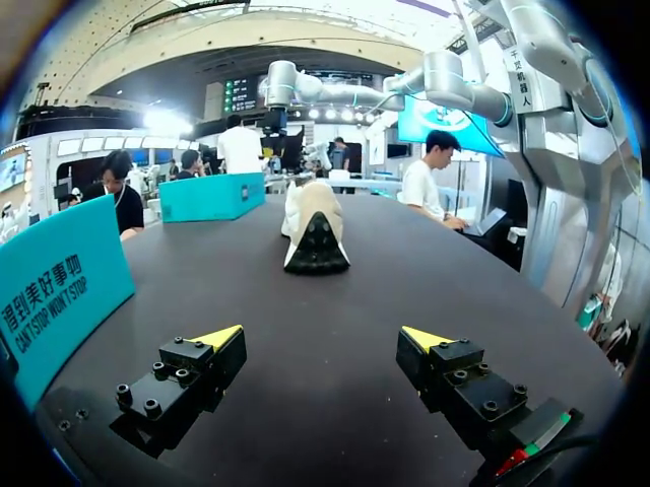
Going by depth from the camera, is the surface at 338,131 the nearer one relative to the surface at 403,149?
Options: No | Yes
No
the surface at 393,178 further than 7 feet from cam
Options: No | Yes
Yes
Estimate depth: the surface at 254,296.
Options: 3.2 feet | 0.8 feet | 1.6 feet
0.8 feet
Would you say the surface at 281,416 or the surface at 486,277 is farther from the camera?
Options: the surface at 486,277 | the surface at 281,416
the surface at 486,277
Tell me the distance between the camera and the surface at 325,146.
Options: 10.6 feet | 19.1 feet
10.6 feet
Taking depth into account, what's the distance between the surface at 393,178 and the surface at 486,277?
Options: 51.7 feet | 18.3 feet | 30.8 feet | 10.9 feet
18.3 feet
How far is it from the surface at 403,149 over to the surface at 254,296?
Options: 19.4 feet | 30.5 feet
19.4 feet
